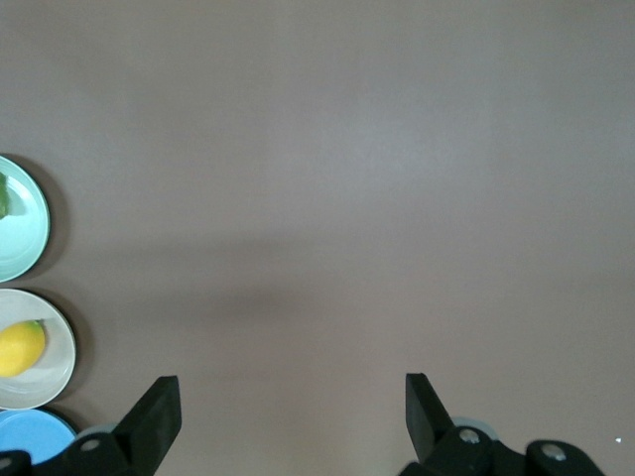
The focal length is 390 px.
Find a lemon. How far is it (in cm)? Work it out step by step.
Position in the image: (21, 349)
Opposite edges: (23, 321), (23, 372)
Span in pixels = 372 - 321 = 51 px
Real span: about 7.4 cm
Depth = focal length * real span / span in pixels = 390 * 7.4 / 51 = 56.6 cm
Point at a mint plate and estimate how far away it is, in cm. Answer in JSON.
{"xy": [23, 229], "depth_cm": 56.7}
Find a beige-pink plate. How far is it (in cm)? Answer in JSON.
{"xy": [59, 337], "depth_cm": 59.2}
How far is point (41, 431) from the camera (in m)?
0.60
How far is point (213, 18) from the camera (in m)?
0.54
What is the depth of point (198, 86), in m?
0.56
